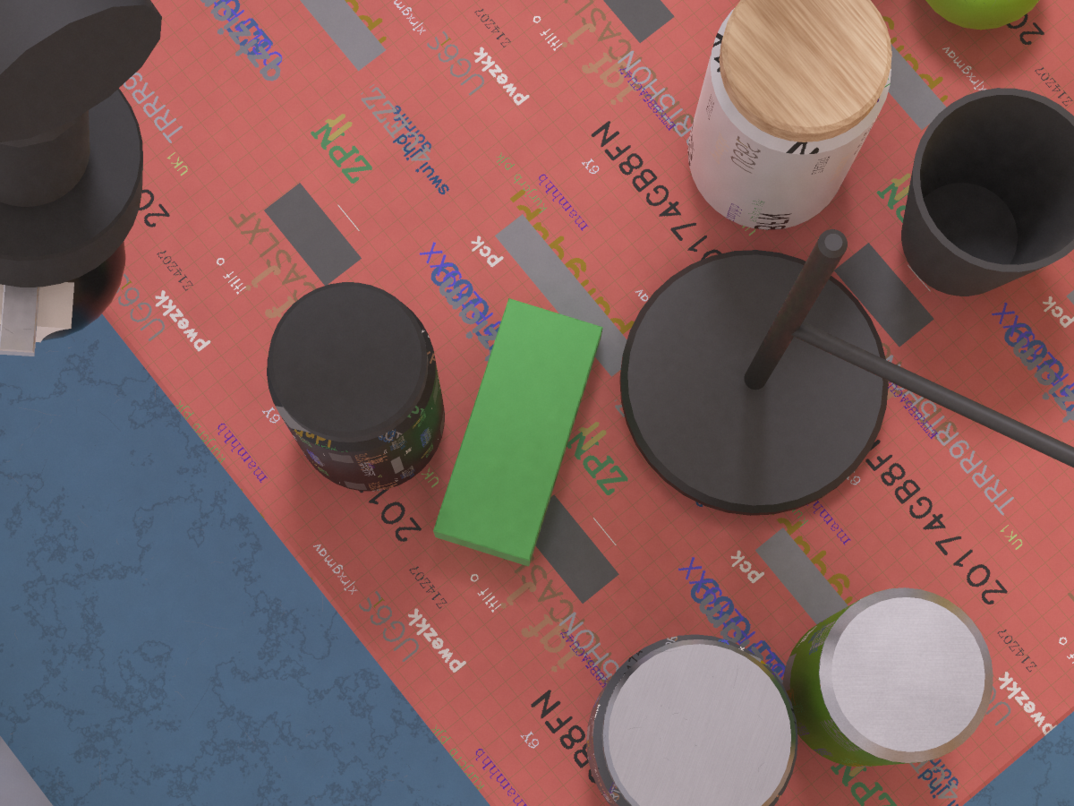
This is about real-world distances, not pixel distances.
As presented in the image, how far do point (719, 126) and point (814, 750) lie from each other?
26.9 cm

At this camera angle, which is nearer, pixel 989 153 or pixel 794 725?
pixel 794 725

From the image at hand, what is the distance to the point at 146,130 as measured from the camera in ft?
3.17

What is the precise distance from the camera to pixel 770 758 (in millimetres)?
812

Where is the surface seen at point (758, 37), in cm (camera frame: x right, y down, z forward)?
(8.6, -14.2, 82.9)

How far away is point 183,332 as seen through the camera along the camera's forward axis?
949mm

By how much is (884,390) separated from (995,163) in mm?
111

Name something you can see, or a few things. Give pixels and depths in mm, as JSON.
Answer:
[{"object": "cup", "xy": [991, 192], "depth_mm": 960}, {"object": "block", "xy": [518, 432], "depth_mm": 918}]

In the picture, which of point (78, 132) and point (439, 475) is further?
point (439, 475)

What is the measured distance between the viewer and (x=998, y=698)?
3.028 ft

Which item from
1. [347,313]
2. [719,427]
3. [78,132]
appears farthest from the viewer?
[719,427]

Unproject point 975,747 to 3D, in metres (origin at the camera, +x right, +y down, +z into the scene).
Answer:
(0.189, 0.149, 0.919)

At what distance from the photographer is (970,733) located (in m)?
0.80

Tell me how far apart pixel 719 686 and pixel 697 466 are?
0.446ft

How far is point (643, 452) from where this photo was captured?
0.93 m

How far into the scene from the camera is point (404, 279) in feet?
3.13

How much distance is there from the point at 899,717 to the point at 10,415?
123.1cm

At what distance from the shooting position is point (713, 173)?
3.004ft
